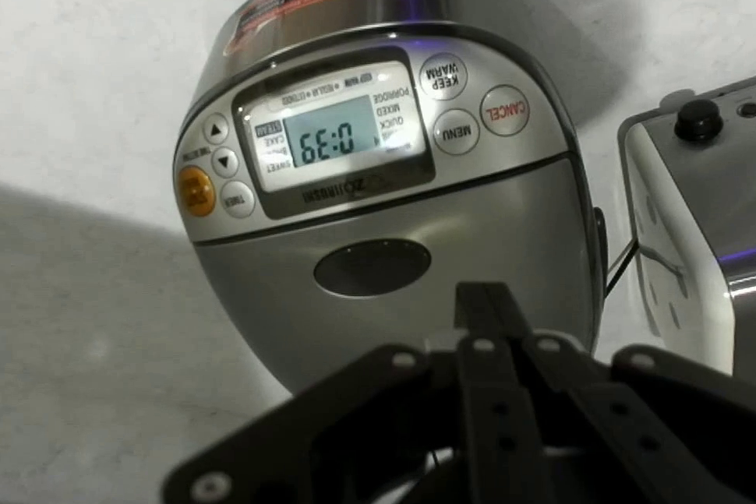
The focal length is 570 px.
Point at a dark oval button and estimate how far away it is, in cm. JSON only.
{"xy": [373, 267], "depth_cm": 28.1}
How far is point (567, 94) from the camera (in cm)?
43.8
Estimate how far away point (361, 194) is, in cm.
26.2
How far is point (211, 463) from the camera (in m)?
0.091
